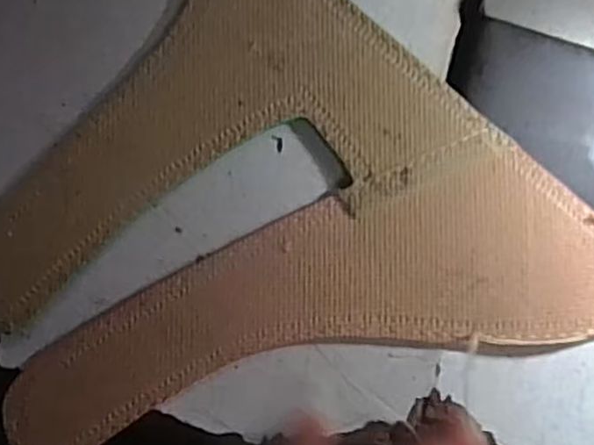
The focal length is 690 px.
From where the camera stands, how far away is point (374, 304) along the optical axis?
0.197 m

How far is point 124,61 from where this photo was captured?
0.196 m

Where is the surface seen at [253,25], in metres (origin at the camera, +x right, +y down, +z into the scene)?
(-0.013, -0.057, 0.200)

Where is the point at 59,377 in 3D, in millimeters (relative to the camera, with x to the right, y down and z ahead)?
(-66, 43, 187)

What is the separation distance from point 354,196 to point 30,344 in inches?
3.92

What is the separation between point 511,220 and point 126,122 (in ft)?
0.369

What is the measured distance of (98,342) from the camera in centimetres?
18.9

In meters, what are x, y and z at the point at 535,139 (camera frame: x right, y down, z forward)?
(0.069, -0.024, 0.209)

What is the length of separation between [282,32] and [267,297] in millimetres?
77

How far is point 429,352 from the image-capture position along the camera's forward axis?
0.199 metres

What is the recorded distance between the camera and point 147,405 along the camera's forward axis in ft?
0.620

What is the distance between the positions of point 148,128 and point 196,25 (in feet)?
0.109

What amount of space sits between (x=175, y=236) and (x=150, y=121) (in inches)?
1.31

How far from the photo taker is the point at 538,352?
0.667 feet

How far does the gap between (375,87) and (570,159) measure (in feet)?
0.203

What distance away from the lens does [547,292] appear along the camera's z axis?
202 mm

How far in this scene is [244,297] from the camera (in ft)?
0.635

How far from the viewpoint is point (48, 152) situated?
19.1cm
